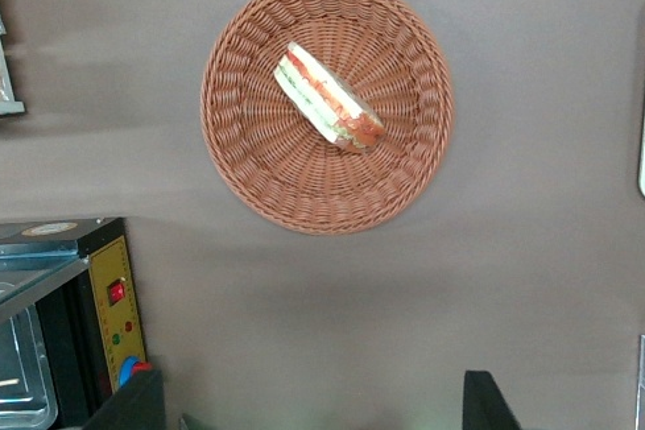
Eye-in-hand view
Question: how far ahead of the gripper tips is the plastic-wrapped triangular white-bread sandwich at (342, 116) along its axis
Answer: 37.9 centimeters

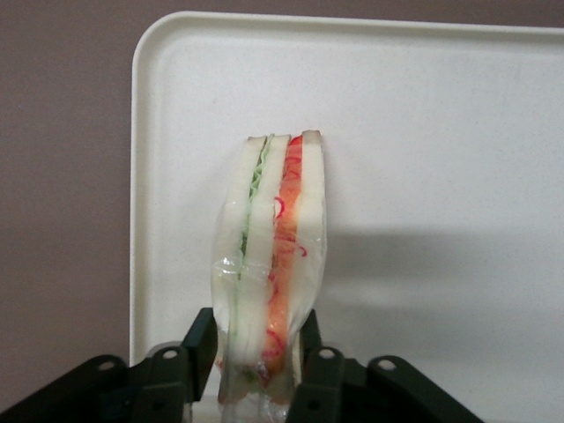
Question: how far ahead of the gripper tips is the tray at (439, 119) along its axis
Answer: 6.3 centimeters

